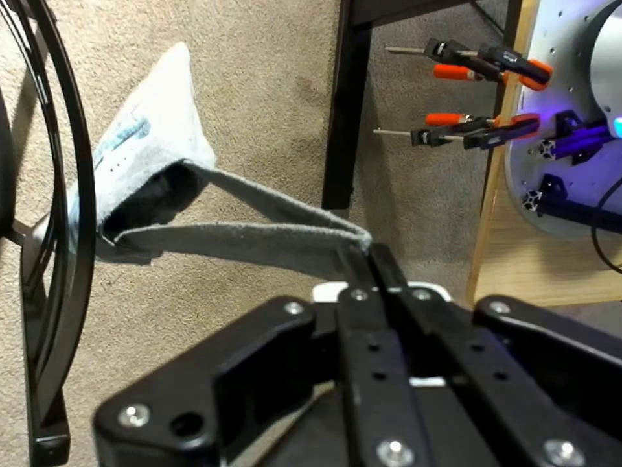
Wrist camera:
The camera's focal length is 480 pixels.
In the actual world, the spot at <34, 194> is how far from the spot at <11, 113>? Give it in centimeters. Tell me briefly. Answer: Going straight from the spot at <34, 194> to the spot at <11, 113> covers 18.6 centimeters.
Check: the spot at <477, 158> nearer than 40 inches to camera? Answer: nope
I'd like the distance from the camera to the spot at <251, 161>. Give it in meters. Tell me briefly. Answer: The range from the camera to the spot at <251, 161> is 1.243 meters.
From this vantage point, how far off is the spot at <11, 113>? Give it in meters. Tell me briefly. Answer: The distance between the lens and the spot at <11, 113> is 1.014 meters.
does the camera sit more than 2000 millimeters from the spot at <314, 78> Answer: nope
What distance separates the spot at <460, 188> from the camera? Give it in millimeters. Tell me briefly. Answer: From the viewpoint of this photo, the spot at <460, 188> is 1510 millimeters away.
